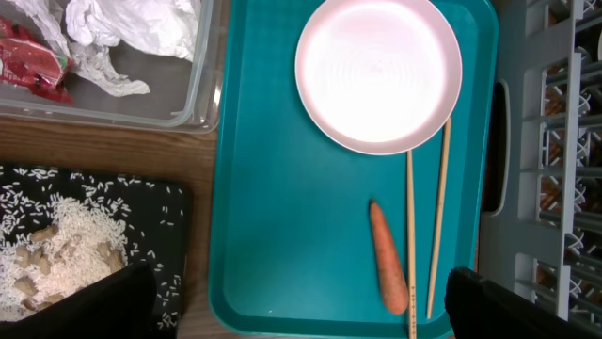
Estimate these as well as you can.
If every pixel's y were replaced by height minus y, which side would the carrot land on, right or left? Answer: right
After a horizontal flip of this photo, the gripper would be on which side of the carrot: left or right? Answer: right
